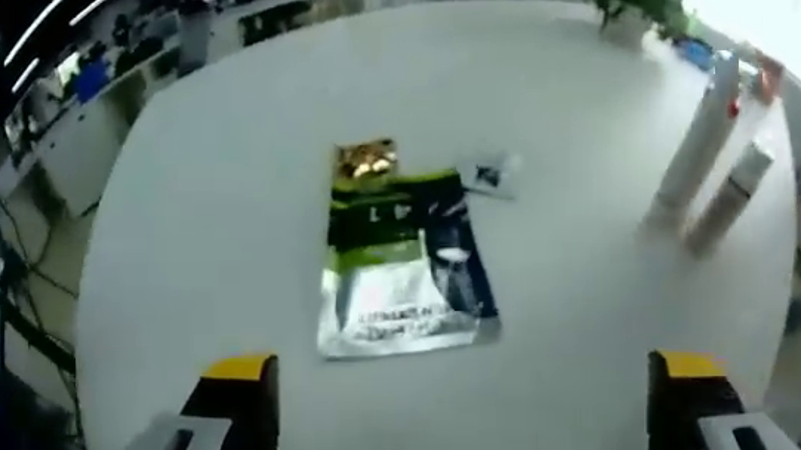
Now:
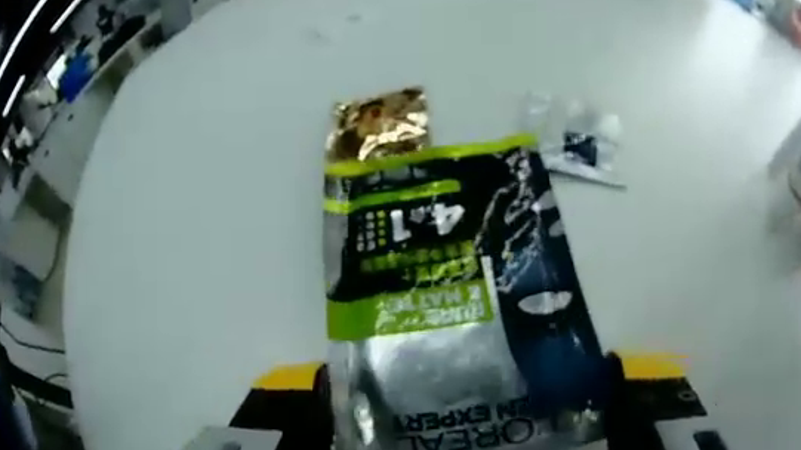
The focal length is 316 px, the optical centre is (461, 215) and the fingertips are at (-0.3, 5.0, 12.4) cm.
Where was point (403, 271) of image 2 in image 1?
[372, 238]
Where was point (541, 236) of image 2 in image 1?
[456, 223]
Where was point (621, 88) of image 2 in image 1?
[554, 140]
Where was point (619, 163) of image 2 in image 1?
[515, 185]
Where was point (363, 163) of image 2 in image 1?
[354, 182]
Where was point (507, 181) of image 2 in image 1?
[439, 193]
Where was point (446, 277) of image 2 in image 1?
[397, 241]
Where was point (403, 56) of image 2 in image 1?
[388, 110]
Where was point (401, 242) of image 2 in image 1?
[374, 222]
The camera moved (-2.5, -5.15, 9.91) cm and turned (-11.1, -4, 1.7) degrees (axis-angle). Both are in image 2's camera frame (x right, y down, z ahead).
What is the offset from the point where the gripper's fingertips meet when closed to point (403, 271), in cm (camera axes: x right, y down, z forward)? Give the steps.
Same point in image 1: (372, 238)
Lens distortion: small
Corrected for the turn = (372, 238) rotated by (11.1, 4, -1.7) degrees = (395, 179)
Disparity in y = 179 - 271 = -92 px
Pixels from centre = 179 - 215 = -36 px
Depth = (focal length * move down - pixels from centre * move ahead) / disparity = (316 * (-5.15) - (-36) * 9.91) / (-92) = (-1627.4 - (-356.76)) / (-92) = -1270.64 / (-92) = 13.8 cm
Right of the camera = (x - centre x) * depth / focal length = (403 - 461) * 13.8 / 316 = -2.5 cm
Down from the camera = (y - centre y) * depth / focal length = (271 - 215) * 13.8 / 316 = 2.4 cm
From the fingertips = (right, down, depth) - fingertips = (-2.5, 2.4, 13.8) - (-0.3, 5.0, 12.4) = (-2.2, -2.6, 1.4) cm
Between the fingers? no
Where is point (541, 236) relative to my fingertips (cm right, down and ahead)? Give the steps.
Same point in image 1: (456, 223)
Lens distortion: small
Corrected for the turn = (456, 223) rotated by (11.1, 4, -1.7) degrees = (478, 161)
Disparity in y = 161 - 236 = -75 px
Pixels from centre = 161 - 215 = -54 px
Depth = (focal length * move down - pixels from centre * move ahead) / disparity = (316 * (-5.15) - (-54) * 9.91) / (-75) = (-1627.4 - (-535.14)) / (-75) = -1092.26 / (-75) = 14.6 cm
Right of the camera = (x - centre x) * depth / focal length = (541 - 461) * 14.6 / 316 = 3.7 cm
Down from the camera = (y - centre y) * depth / focal length = (236 - 215) * 14.6 / 316 = 1.0 cm
From the fingertips = (right, down, depth) - fingertips = (3.7, 1.0, 14.6) - (-0.3, 5.0, 12.4) = (4.0, -4.0, 2.2) cm
Between the fingers? no
